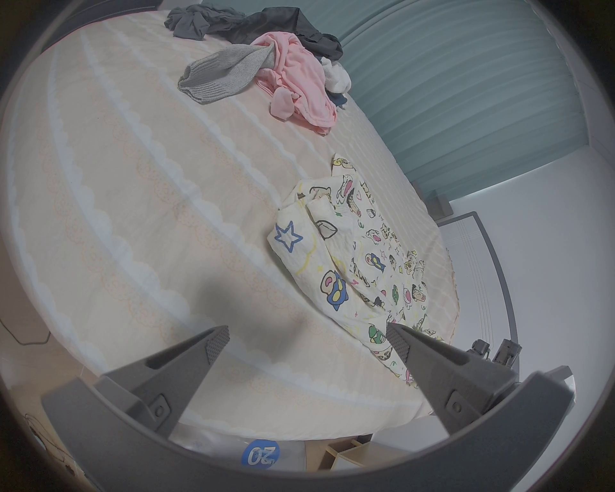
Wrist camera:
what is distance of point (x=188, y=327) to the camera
10.0 cm
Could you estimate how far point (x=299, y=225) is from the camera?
13.5 cm
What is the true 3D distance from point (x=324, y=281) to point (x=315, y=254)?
3.1 cm
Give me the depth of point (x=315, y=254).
14.7 cm
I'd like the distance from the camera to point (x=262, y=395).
11.6 cm
